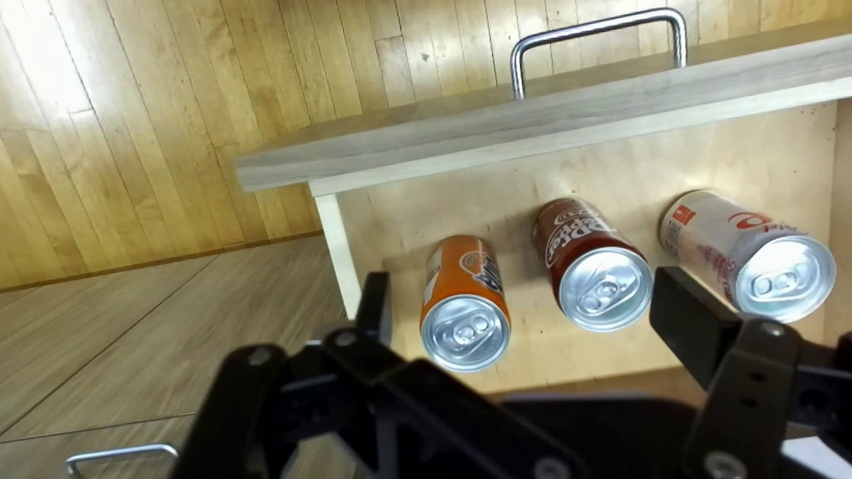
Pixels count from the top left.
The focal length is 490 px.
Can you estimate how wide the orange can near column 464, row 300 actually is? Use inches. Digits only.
2.0

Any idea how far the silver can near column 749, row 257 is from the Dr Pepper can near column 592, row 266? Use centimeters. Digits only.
8.4

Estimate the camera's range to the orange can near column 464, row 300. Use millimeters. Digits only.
287

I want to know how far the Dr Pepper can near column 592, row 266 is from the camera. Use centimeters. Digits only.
28.0

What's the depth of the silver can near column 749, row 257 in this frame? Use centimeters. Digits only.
27.1

